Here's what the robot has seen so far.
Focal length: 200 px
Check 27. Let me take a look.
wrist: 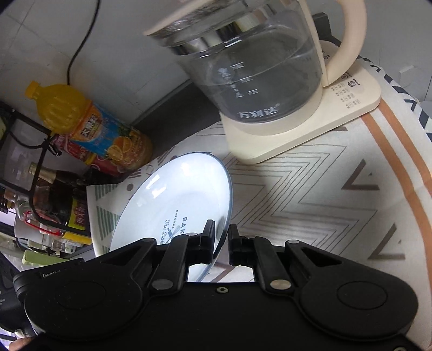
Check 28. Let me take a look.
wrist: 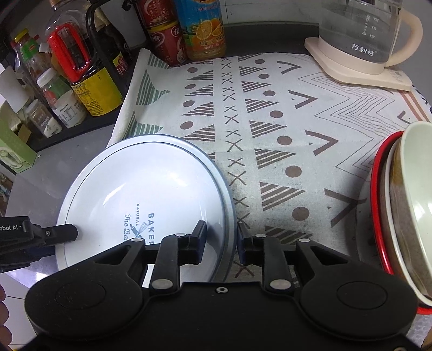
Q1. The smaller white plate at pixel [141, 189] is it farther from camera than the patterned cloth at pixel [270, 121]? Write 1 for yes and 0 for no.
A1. 0

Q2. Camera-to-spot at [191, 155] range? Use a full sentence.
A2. The spot at [191, 155] appears at a camera distance of 16.1 cm.

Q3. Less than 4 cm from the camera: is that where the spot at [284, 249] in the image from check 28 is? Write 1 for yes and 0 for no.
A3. 0

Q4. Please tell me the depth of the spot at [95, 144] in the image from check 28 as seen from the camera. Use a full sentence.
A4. The spot at [95, 144] in the image from check 28 lies at roughly 27.9 cm from the camera.

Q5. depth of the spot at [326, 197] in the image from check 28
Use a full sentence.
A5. As far as I can tell, the spot at [326, 197] in the image from check 28 is 18.6 cm from the camera.

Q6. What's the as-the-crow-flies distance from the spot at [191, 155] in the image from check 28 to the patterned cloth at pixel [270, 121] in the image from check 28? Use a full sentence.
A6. The estimated distance from the patterned cloth at pixel [270, 121] in the image from check 28 to the spot at [191, 155] in the image from check 28 is 12.8 cm.

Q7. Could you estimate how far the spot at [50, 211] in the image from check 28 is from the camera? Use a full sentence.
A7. In camera coordinates, the spot at [50, 211] in the image from check 28 has a depth of 23.3 cm.

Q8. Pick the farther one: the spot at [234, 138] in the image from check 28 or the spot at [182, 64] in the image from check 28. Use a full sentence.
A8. Ranking the spot at [234, 138] in the image from check 28 and the spot at [182, 64] in the image from check 28 by depth, the farther comes out as the spot at [182, 64] in the image from check 28.

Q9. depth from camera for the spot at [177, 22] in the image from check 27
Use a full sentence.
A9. The camera sees the spot at [177, 22] in the image from check 27 at a depth of 10.9 cm.

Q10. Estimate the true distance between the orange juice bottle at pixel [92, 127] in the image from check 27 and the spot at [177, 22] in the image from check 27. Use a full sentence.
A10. The distance of the orange juice bottle at pixel [92, 127] in the image from check 27 from the spot at [177, 22] in the image from check 27 is about 24.1 cm.

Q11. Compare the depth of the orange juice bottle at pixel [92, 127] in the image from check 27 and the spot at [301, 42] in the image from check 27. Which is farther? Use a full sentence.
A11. Of the orange juice bottle at pixel [92, 127] in the image from check 27 and the spot at [301, 42] in the image from check 27, the one sitting further away is the orange juice bottle at pixel [92, 127] in the image from check 27.

